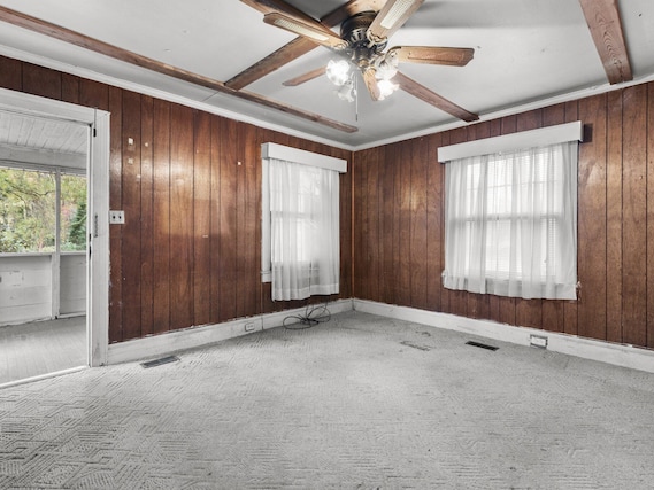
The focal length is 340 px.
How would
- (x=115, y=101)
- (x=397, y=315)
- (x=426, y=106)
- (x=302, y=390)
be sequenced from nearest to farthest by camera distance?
1. (x=302, y=390)
2. (x=115, y=101)
3. (x=426, y=106)
4. (x=397, y=315)

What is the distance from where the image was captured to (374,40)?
1.96 m

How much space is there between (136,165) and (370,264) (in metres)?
3.18

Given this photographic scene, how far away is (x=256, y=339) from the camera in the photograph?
3.68 metres

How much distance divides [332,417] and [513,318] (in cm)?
250

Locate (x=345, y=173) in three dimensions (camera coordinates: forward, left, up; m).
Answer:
(5.04, -0.27, 1.04)

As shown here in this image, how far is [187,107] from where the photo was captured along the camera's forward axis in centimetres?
339

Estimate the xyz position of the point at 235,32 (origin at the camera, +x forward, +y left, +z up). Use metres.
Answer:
(2.25, 0.61, 1.40)

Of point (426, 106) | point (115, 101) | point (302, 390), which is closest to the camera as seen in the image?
point (302, 390)

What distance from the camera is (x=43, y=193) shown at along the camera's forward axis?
15.3ft

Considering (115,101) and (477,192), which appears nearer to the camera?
(115,101)

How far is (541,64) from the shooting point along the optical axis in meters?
2.73

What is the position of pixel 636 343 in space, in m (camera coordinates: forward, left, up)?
(2.97, -2.62, -0.84)

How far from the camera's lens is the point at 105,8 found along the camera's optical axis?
200 centimetres

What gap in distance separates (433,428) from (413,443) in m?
0.21

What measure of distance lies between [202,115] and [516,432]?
12.1 ft

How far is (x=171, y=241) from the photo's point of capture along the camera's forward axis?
328cm

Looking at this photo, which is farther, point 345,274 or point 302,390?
point 345,274

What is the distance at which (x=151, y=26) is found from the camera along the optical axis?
86.4 inches

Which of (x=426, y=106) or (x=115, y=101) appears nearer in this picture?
(x=115, y=101)

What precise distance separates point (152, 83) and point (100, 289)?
6.09 feet

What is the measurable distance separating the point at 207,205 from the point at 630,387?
3.89m

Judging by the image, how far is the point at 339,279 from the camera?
4958mm
